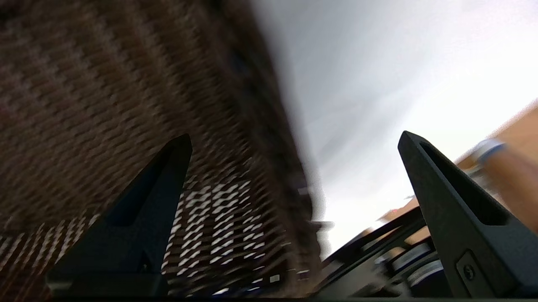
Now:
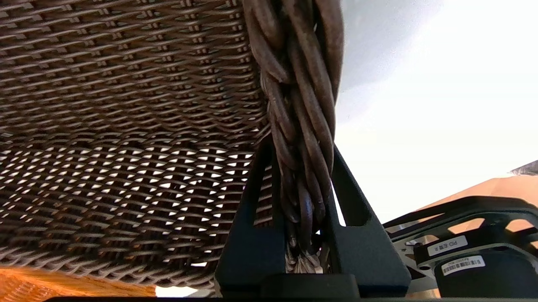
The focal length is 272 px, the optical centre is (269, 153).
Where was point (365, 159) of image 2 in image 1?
[332, 184]
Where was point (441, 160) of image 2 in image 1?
[399, 177]
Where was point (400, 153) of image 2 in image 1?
[362, 175]
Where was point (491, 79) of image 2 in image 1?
[424, 101]
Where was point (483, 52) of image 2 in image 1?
[413, 79]
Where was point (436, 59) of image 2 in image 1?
[377, 87]
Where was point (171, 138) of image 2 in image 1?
hidden
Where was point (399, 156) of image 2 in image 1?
[361, 177]
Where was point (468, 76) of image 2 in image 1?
[405, 100]
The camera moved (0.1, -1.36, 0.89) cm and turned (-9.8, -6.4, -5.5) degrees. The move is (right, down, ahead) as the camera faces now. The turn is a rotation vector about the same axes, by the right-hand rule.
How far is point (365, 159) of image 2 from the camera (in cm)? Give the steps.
Match in image 1: (332, 184)
Lens distortion: small
With the camera's turn undone = (332, 184) rotated by (9.8, 6.4, 5.5) degrees = (363, 145)
Disparity in y = 145 - 159 = -14 px
Pixels from centre = 145 - 153 = -8 px
Depth = (focal length · move down - pixels from centre · move ahead) / disparity = (272 · (-1.36) - (-8) · 0.89) / (-14) = (-369.92 - (-7.12)) / (-14) = -362.8 / (-14) = 25.9 cm
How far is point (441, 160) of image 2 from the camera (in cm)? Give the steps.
Match in image 1: (399, 177)
Lens distortion: small
With the camera's turn undone = (399, 177) rotated by (9.8, 6.4, 5.5) degrees = (437, 145)
Disparity in y = 145 - 160 = -15 px
Pixels from centre = 145 - 153 = -8 px
Depth = (focal length · move down - pixels from centre · move ahead) / disparity = (272 · (-1.36) - (-8) · 0.89) / (-15) = (-369.92 - (-7.12)) / (-15) = -362.8 / (-15) = 24.2 cm
